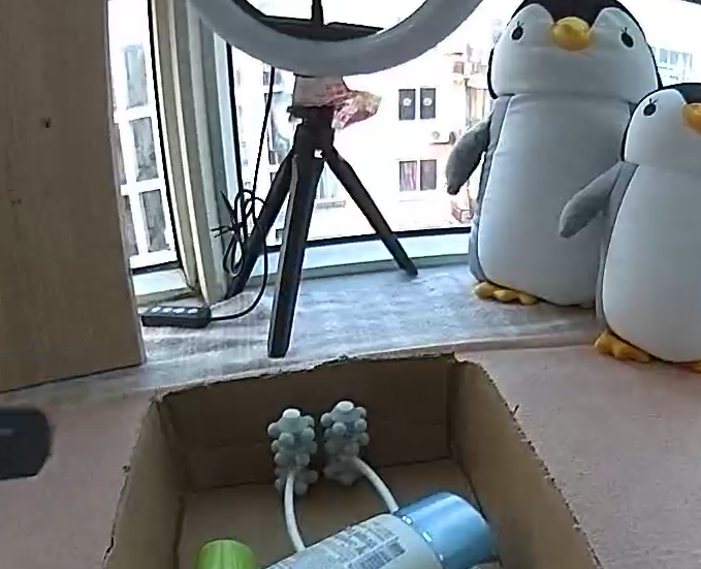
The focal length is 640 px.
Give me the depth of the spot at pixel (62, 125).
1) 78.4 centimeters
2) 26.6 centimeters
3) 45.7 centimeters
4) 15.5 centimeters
3)
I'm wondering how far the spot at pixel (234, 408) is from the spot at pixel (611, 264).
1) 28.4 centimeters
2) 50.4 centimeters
1)
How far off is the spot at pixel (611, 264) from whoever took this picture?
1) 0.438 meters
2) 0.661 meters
1)
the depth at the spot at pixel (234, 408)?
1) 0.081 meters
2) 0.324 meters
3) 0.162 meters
2)
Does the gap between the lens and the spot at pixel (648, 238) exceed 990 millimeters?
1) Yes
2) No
2)
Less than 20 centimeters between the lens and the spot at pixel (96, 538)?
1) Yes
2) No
2)
